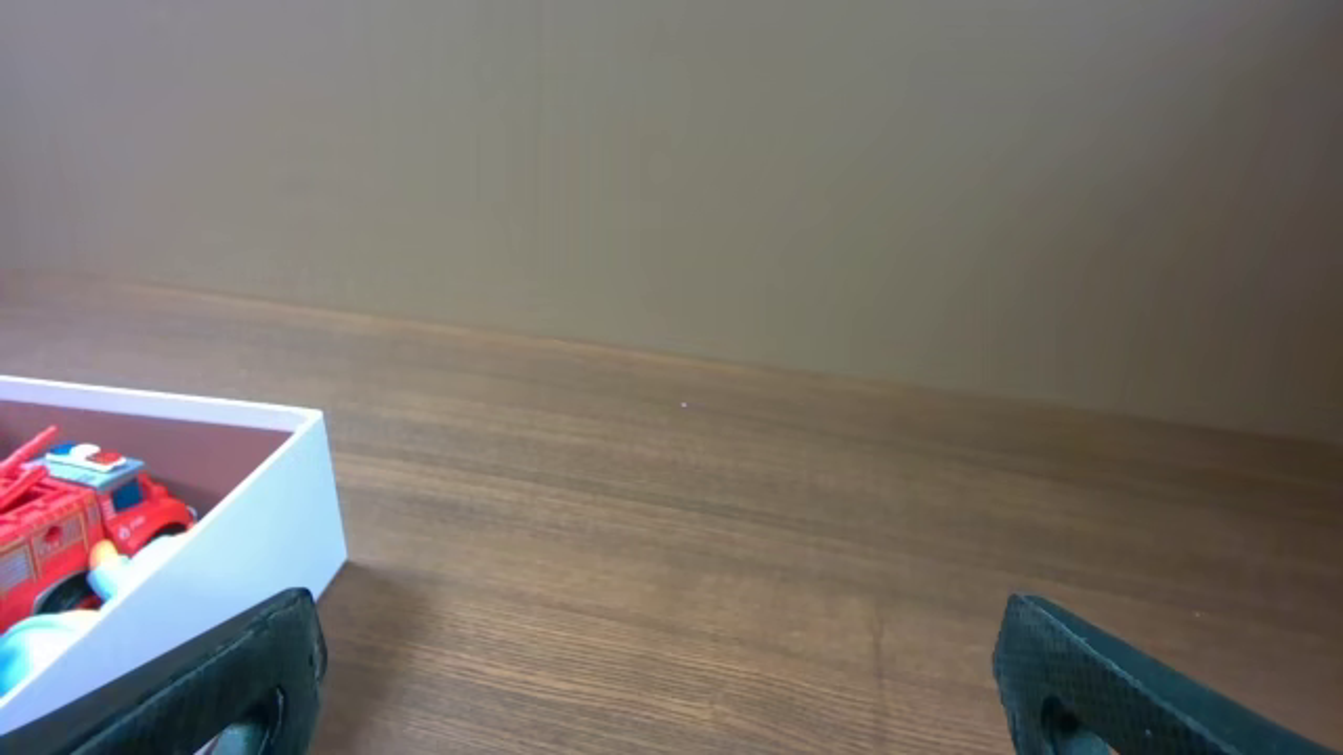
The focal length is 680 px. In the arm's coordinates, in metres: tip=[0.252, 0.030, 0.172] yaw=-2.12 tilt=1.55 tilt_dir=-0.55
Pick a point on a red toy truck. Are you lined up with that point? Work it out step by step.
Red toy truck: pixel (80, 495)
Spot straight below the gripper: below the picture
Gap right in the picture ≈ -0.242 m
Gap up in the picture ≈ 0.164 m
Picture right, in the arm's axes = (cos(yaw), sin(yaw)) = (cos(-2.12), sin(-2.12)) = (-0.522, -0.853)
Picture up, in the arm's axes = (-sin(yaw), cos(yaw)) = (0.853, -0.522)
Move = gap right · picture right + gap up · picture up = -0.242 · (-0.522, -0.853) + 0.164 · (0.853, -0.522) = (0.266, 0.121) m
Target = tip + move = (0.252, 0.030) + (0.266, 0.121) = (0.518, 0.151) m
Distance to move = √(0.266² + 0.121²) = 0.292 m
Lined up (within 0.02 m)? 0.292 ≥ 0.02, so no
